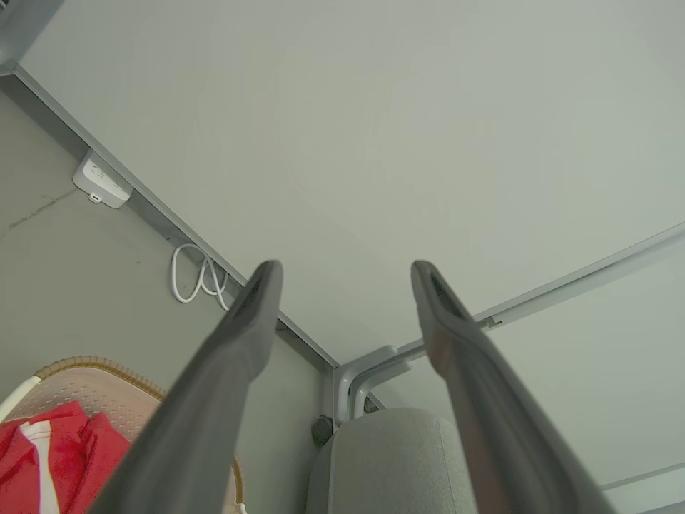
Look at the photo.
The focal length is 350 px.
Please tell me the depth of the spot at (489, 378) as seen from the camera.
2.6 in

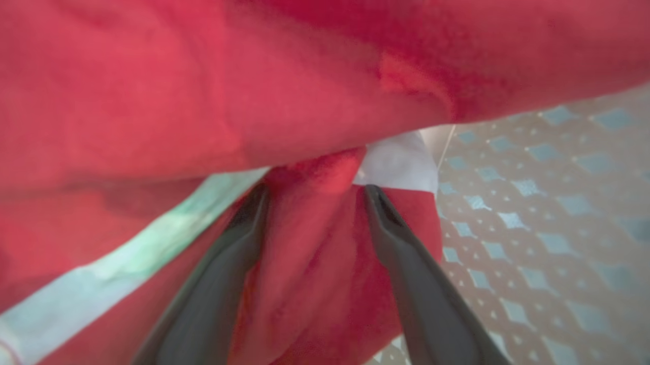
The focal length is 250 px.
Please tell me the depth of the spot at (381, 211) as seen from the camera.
3.4 in

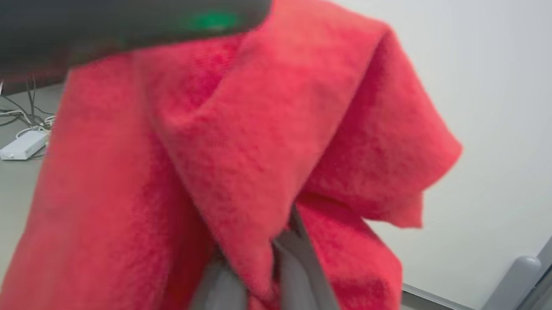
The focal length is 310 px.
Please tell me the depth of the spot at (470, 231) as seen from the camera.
21.8 in

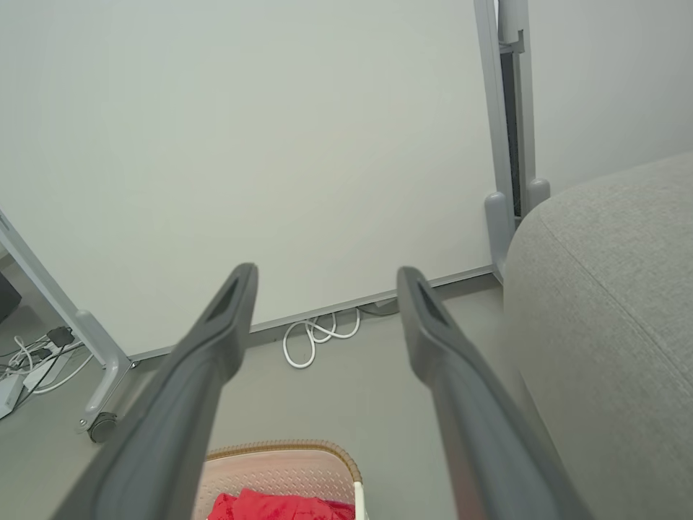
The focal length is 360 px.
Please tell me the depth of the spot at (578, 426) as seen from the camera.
12.2 in

